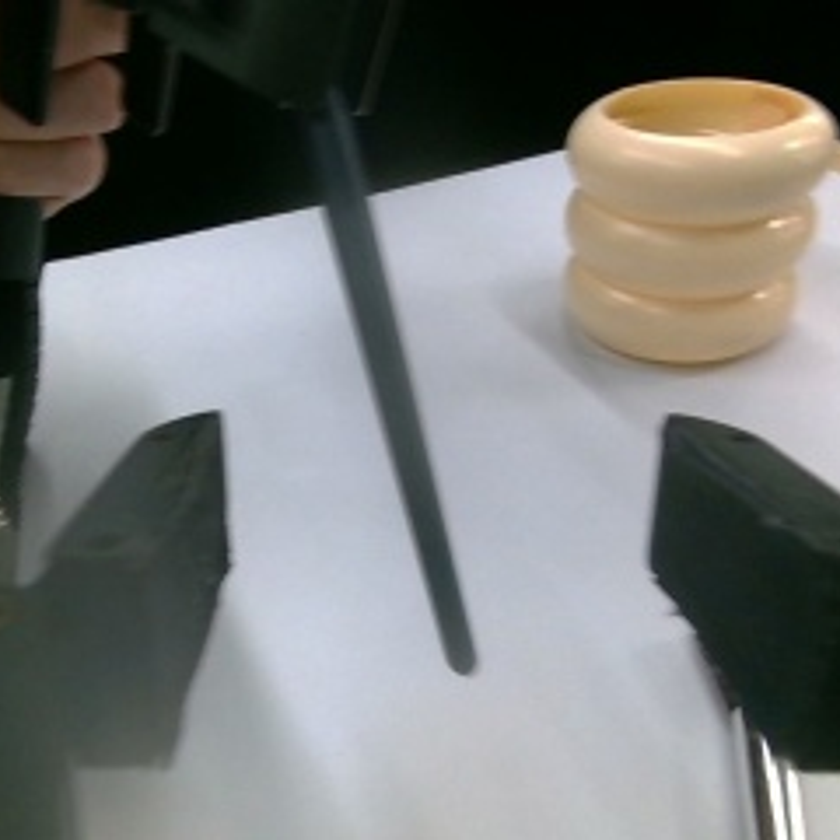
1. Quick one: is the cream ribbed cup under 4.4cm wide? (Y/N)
N.
